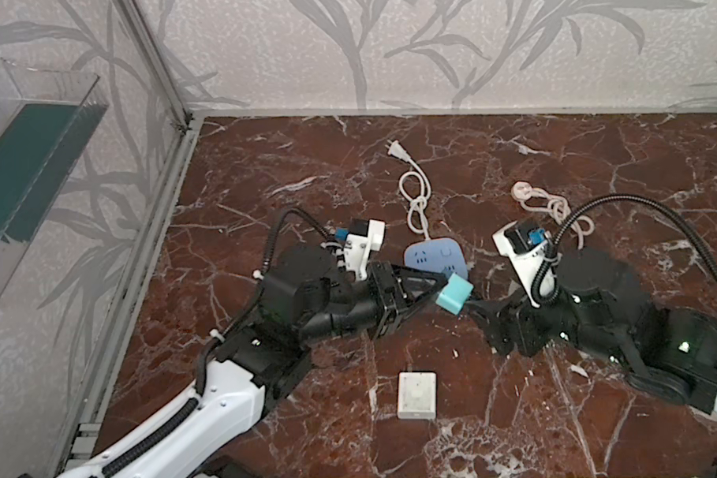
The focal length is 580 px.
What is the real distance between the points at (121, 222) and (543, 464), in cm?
83.3
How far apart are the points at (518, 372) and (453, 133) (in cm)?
50.9
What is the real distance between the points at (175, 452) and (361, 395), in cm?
41.0
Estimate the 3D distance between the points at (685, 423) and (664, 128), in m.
0.608
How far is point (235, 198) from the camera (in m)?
1.109
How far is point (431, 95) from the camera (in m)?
1.252
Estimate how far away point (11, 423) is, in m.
0.788
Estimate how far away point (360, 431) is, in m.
0.836
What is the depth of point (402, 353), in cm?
91.1
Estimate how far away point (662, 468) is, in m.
0.805
